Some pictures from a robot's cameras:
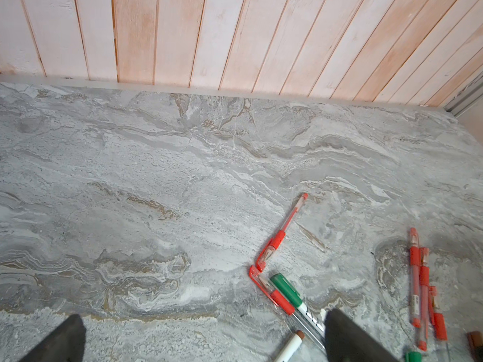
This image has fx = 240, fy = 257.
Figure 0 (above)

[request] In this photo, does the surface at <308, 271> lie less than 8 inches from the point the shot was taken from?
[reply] no
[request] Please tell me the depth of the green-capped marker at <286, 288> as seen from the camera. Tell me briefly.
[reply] 11.9 inches.
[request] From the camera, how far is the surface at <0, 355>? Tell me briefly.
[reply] 7.1 inches, roughly.
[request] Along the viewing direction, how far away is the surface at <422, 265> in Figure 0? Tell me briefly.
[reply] I'd estimate 16.0 inches.
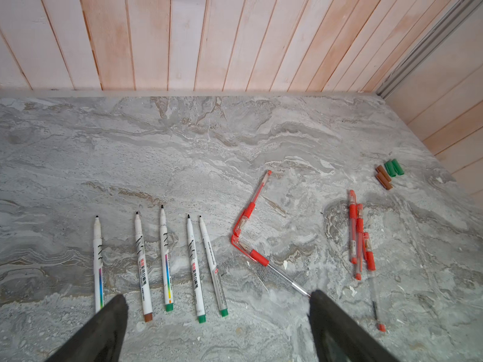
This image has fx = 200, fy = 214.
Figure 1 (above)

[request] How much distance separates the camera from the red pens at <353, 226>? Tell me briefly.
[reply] Approximately 16.0 inches.
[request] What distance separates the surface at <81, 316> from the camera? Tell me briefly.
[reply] Approximately 8.1 inches.
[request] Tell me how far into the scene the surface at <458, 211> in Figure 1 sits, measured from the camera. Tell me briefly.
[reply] About 22.1 inches.
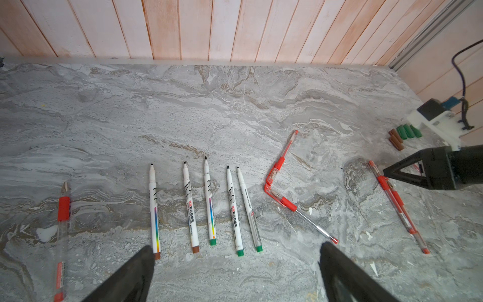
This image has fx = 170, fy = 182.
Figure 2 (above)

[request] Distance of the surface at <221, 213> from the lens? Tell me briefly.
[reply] The depth is 10.7 inches.
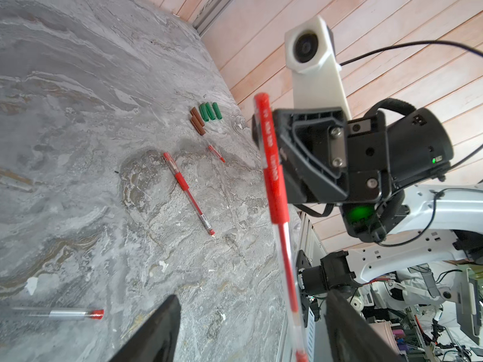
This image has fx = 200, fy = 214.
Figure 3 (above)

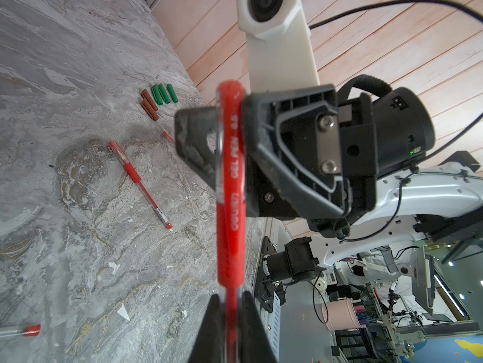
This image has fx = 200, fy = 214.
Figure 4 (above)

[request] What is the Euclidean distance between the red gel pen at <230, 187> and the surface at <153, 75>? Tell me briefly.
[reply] roughly 19.5 inches
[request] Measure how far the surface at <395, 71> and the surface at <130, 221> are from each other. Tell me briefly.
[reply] 29.6 inches or so.
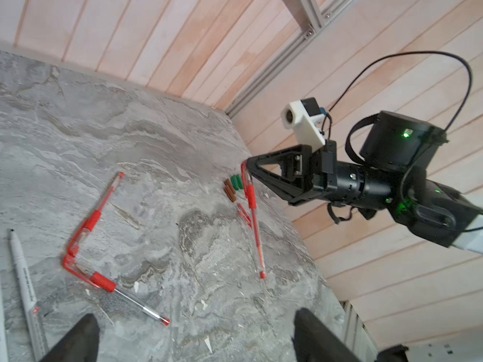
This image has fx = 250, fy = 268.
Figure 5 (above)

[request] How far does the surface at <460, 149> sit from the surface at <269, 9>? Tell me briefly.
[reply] Around 23.3 inches, point to point.
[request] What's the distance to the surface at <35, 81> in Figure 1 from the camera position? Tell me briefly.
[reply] Somewhere near 13.4 inches.
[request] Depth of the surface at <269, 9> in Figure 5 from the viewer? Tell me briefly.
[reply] It's roughly 26.8 inches from the lens.
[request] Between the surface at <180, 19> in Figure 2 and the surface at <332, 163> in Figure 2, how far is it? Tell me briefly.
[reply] Around 17.5 inches.
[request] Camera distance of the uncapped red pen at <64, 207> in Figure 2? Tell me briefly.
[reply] That's 8.8 inches.
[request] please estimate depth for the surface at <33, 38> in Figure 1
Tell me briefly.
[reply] I'd estimate 11.8 inches.
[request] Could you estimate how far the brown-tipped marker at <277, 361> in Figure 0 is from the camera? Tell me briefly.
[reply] Depth: 10.3 inches.
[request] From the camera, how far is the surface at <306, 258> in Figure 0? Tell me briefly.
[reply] It's about 13.7 inches away.
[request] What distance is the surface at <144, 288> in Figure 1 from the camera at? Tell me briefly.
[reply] Depth: 9.3 inches.
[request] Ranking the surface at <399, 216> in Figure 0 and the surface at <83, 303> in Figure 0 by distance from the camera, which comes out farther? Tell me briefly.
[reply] The surface at <399, 216> in Figure 0 is more distant.
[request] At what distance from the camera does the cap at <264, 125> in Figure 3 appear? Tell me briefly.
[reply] About 4.0 inches.
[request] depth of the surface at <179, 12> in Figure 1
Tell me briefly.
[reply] Roughly 14.5 inches from the viewpoint.
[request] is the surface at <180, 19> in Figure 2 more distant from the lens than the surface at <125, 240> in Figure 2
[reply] yes
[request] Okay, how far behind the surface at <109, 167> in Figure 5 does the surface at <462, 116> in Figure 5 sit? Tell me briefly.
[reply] By about 15.0 inches.
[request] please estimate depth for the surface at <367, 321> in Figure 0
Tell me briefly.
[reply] That's 13.0 inches.
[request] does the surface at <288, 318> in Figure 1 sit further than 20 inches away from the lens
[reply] no
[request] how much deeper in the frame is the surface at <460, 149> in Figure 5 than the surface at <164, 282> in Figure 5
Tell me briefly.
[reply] About 16.1 inches further away.
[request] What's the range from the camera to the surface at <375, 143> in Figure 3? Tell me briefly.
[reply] Roughly 6.0 inches.
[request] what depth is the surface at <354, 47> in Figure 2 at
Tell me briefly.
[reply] Depth: 22.9 inches.
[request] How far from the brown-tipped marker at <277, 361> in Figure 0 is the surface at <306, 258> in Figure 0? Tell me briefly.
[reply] My estimate is 5.0 inches.
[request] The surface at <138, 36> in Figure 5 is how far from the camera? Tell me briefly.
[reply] 19.2 inches, roughly.
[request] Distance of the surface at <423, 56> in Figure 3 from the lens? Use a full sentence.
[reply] The camera is 21.4 inches from the surface at <423, 56> in Figure 3.
